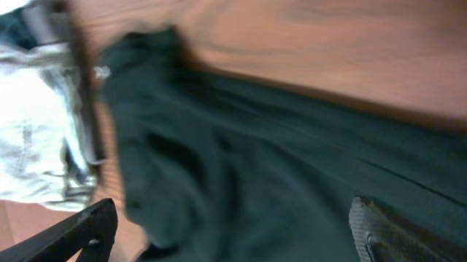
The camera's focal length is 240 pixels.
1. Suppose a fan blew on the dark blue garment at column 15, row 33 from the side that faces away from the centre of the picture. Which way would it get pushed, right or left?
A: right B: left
A
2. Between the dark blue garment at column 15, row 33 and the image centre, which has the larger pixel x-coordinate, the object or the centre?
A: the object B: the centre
B
